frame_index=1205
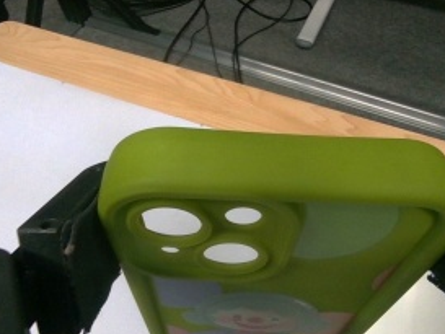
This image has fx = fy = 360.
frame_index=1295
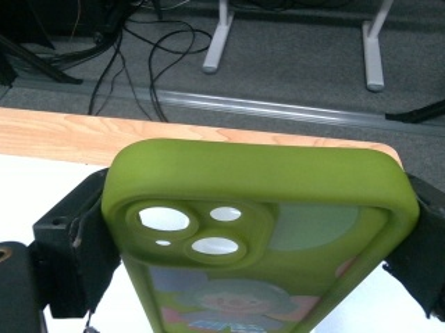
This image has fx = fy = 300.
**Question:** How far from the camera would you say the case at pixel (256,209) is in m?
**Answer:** 0.069

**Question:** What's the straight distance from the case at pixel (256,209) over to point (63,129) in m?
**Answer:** 0.450

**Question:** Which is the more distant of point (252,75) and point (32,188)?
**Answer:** point (252,75)

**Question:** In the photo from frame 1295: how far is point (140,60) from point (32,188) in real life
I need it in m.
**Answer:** 1.281

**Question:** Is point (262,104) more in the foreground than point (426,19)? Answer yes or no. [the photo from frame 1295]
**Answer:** Yes

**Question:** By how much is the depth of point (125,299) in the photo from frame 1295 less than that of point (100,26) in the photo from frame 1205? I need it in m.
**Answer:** 1.228

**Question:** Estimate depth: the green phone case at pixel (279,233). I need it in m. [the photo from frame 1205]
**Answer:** 0.075

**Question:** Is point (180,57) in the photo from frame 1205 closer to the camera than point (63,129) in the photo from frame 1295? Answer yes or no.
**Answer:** No

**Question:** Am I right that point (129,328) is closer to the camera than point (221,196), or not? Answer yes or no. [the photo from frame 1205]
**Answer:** No

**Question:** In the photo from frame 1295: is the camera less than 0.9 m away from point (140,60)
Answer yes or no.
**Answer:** No

